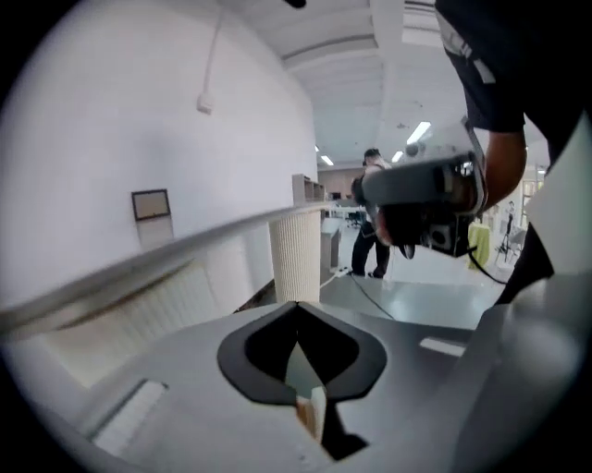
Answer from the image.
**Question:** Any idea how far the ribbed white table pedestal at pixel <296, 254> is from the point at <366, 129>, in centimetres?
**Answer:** Straight line: 431.3 centimetres.

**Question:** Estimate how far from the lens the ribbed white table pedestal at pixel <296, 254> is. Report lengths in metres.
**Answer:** Around 0.713 metres.

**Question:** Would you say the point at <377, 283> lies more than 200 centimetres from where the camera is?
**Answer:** Nope

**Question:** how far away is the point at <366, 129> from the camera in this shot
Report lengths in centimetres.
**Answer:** I'd say 311.9 centimetres.

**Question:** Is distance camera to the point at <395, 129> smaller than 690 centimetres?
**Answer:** Yep

